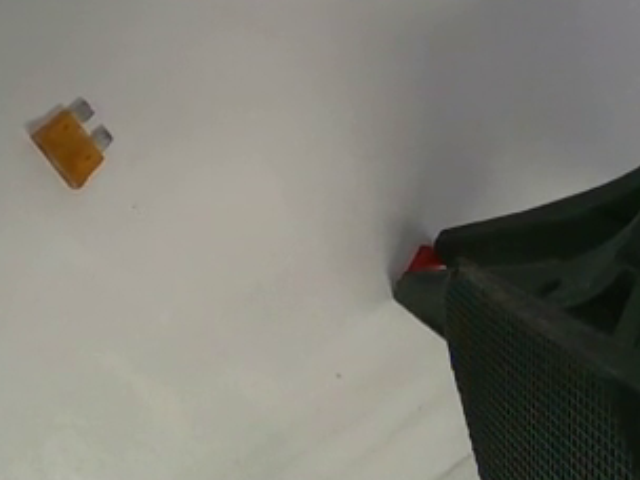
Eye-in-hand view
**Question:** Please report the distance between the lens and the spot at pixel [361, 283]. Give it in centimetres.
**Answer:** The depth is 30.1 centimetres.

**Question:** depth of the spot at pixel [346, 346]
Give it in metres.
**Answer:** About 0.299 metres.

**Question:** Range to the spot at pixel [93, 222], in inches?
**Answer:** Approximately 8.8 inches.

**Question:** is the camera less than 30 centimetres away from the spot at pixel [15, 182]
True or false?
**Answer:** True.

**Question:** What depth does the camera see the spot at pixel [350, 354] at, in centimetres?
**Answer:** Depth: 30.1 centimetres.

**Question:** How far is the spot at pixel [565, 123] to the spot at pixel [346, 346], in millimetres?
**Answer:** About 162 millimetres.

